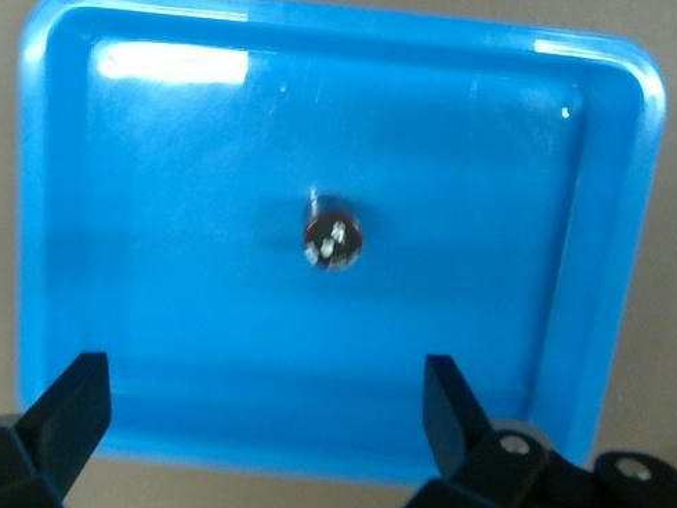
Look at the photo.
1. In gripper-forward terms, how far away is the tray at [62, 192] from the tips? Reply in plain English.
0.140 meters forward.
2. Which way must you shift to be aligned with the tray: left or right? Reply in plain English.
I'm going with left.
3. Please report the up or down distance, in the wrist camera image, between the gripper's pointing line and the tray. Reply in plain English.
0.045 meters up in the tool frame.
